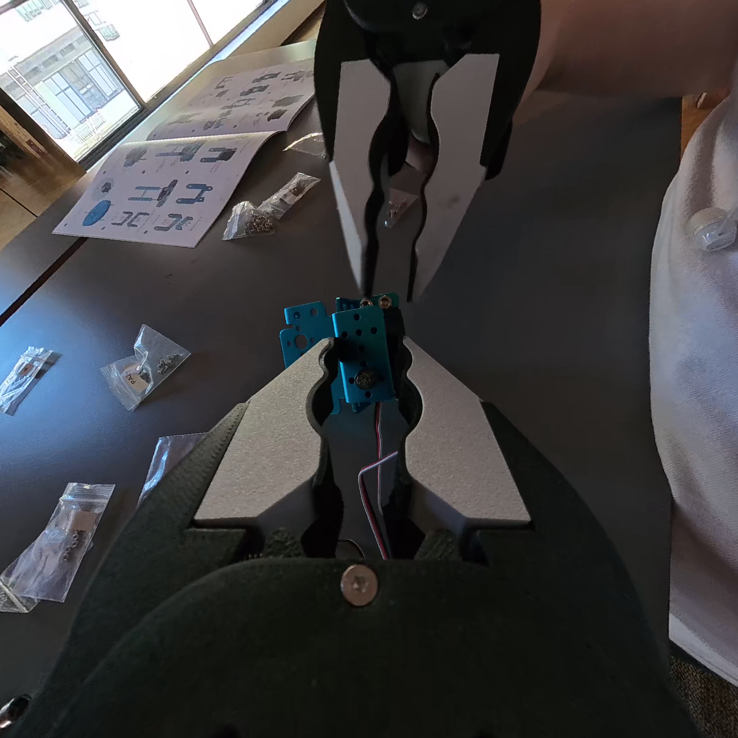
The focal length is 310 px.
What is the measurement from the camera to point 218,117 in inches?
18.36

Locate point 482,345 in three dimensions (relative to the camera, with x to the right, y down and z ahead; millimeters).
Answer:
(69, -14, 187)

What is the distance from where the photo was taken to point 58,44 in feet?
8.18

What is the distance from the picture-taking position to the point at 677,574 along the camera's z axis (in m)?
0.14

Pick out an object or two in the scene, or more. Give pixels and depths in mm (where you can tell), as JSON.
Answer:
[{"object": "blue perforated bracket", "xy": [361, 359], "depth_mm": 140}, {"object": "red-white-black wire", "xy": [364, 495]}, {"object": "dark table", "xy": [539, 279], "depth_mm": 199}, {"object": "open instruction booklet", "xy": [172, 187], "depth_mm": 385}]

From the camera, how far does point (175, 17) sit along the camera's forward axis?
121.19 inches

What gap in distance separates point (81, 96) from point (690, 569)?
445.2 centimetres

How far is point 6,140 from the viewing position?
3.31 metres

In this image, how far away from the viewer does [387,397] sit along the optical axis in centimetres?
14.0

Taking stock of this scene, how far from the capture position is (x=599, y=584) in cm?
5.3

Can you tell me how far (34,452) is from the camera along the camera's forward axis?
236 mm

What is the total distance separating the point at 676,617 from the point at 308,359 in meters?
0.21

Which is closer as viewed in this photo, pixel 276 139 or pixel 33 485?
pixel 33 485

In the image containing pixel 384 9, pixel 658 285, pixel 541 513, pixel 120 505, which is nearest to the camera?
pixel 541 513

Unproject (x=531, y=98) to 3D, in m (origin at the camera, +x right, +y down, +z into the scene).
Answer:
(0.154, -0.256, 0.294)

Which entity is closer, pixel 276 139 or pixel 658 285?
pixel 658 285

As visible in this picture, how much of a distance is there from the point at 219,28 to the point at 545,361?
5.34m

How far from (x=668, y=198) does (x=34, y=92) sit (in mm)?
4251
